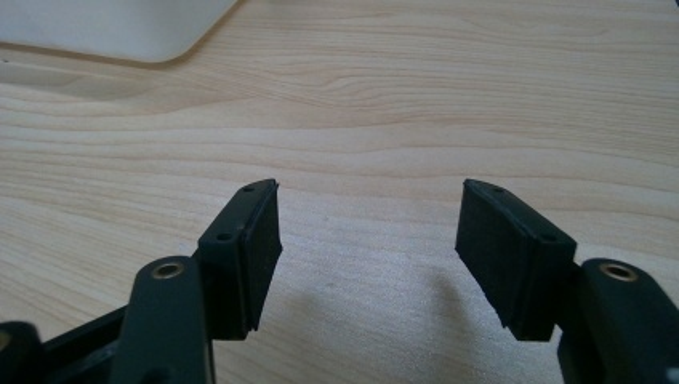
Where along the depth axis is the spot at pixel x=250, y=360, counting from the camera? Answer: 104 mm
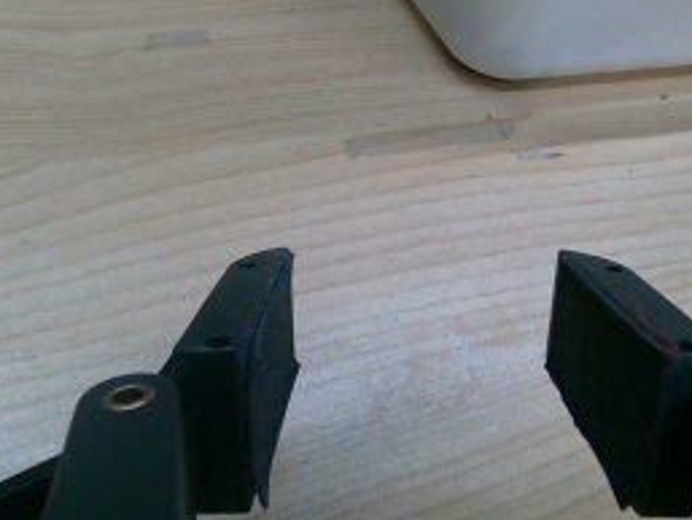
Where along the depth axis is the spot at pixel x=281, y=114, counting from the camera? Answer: 183 mm
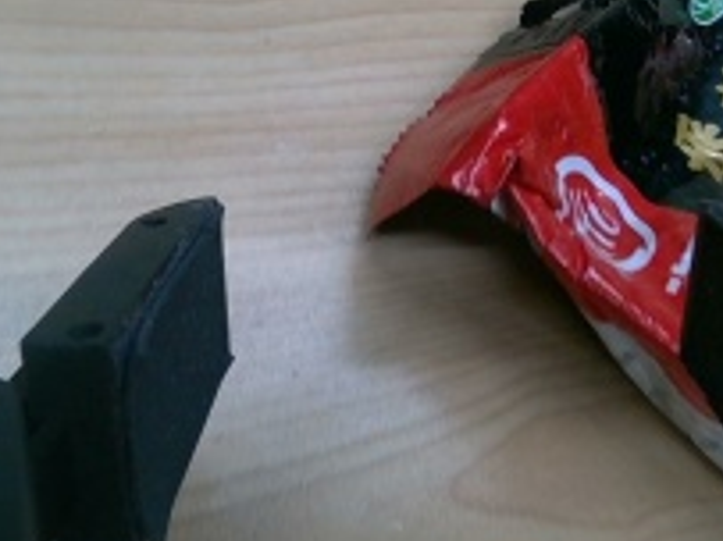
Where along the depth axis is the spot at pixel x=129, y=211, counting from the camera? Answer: 144 mm
